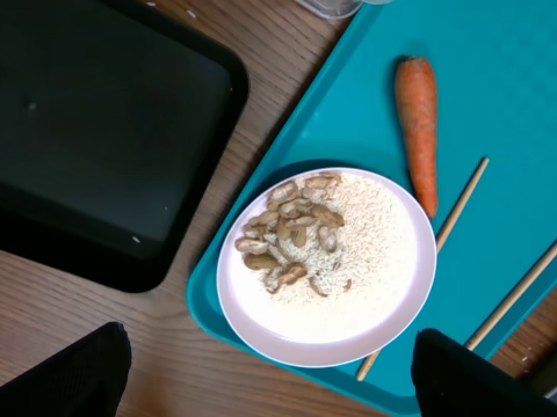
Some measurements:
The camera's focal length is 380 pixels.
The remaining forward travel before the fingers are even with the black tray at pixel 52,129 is 20 centimetres.
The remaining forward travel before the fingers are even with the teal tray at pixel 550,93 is 25 centimetres.
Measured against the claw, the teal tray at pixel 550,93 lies right.
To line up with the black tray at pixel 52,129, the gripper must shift left.
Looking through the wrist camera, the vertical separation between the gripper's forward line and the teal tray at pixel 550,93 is 2 centimetres up.
